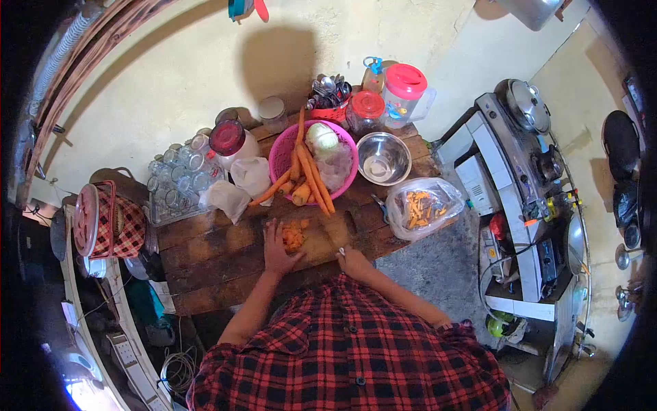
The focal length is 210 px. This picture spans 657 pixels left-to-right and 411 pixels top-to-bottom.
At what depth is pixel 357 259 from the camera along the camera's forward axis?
528 mm

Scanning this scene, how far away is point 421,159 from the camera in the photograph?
70.7 centimetres

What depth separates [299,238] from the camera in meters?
0.60

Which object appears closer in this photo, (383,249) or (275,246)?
(275,246)

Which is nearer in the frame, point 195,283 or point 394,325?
point 394,325

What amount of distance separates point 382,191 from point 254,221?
1.389 feet

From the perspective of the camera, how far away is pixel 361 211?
647 mm

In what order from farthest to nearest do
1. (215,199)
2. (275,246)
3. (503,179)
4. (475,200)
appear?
(475,200)
(503,179)
(275,246)
(215,199)

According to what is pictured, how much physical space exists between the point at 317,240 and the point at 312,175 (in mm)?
189

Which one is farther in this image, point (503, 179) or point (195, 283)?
point (503, 179)

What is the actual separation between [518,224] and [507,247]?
0.44 m

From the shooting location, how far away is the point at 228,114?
0.59 metres

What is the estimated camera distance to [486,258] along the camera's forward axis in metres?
1.41

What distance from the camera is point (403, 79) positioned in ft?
1.68

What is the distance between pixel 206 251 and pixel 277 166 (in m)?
0.39

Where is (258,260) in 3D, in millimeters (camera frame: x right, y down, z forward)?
(-233, 188, 618)

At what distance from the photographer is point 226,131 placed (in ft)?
1.61

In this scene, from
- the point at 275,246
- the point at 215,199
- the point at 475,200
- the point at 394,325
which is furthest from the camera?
the point at 475,200

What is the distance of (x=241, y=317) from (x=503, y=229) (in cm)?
178.5

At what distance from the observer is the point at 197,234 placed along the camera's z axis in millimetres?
626

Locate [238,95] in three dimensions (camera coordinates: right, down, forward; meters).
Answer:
(-0.298, -0.330, 0.561)

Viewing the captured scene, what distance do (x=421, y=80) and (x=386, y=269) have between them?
1.17m

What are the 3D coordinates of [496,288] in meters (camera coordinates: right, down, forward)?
(1.393, 0.752, 1.276)
